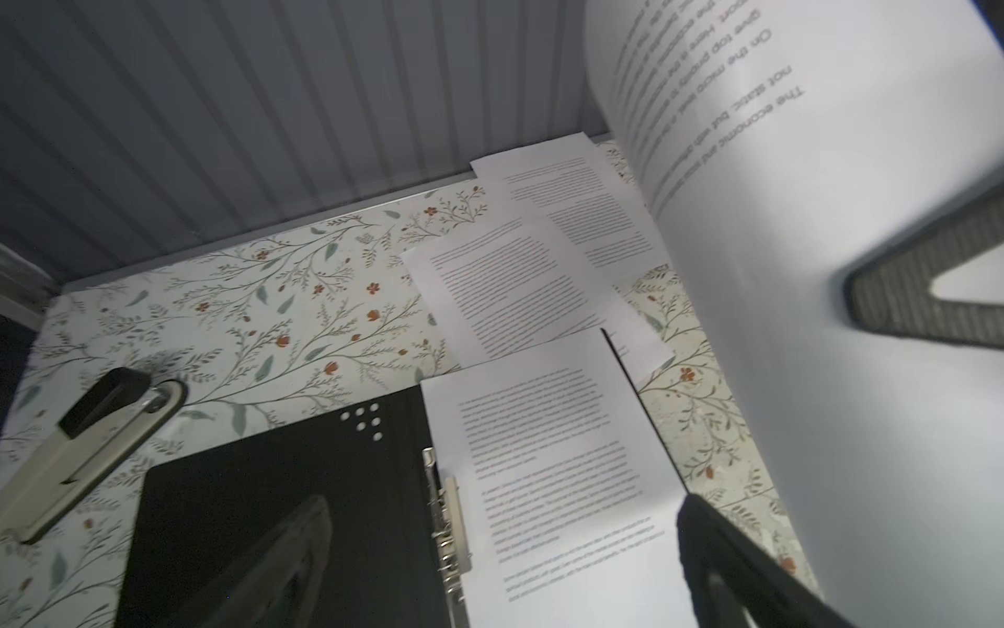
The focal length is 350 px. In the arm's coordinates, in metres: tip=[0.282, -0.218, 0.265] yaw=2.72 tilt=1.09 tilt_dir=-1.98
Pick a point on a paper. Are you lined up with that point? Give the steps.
Paper: at (545, 439)
Going straight down, the gripper lands at: (506, 563)
Gap right in the image: about 0.041 m
Gap up in the image: about 0.095 m
Image right, in the arm's axes = (cos(yaw), sin(yaw)) = (cos(2.72), sin(2.72)) = (-0.912, 0.409)
Image up, in the arm's axes = (-sin(yaw), cos(yaw)) = (-0.409, -0.912)
Move = gap right * image right + gap up * image up = 0.041 * (-0.912, 0.409) + 0.095 * (-0.409, -0.912) = (-0.076, -0.070) m
Target = tip + move = (0.282, -0.218) + (-0.076, -0.070) = (0.206, -0.288) m
Distance to move = sqrt((-0.076)^2 + (-0.070)^2) = 0.103 m
Lined up (within 0.02 m)? 0.103 >= 0.02, so no
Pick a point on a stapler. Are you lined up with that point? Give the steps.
Stapler: at (123, 408)
Going straight down, the gripper lands at: (506, 563)
Gap right in the image: about -0.363 m
Gap up in the image: about 0.118 m
Image right, in the arm's axes = (cos(yaw), sin(yaw)) = (cos(2.72), sin(2.72)) = (-0.912, 0.409)
Image up, in the arm's axes = (-sin(yaw), cos(yaw)) = (-0.409, -0.912)
Move = gap right * image right + gap up * image up = -0.363 * (-0.912, 0.409) + 0.118 * (-0.409, -0.912) = (0.283, -0.256) m
Target = tip + move = (0.282, -0.218) + (0.283, -0.256) = (0.565, -0.474) m
Distance to move = sqrt(0.283^2 + (-0.256)^2) = 0.382 m
Lined up (within 0.02 m)? 0.382 >= 0.02, so no
